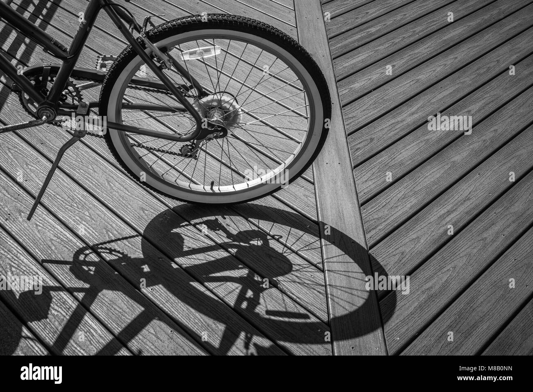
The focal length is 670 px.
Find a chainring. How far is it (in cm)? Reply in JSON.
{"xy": [64, 98], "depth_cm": 187.3}
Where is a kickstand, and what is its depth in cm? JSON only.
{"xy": [53, 167], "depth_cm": 190.2}
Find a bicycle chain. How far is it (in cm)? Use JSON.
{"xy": [102, 137], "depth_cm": 208.0}
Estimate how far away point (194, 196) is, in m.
2.018
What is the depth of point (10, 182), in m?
2.052
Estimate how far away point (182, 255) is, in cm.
193.9
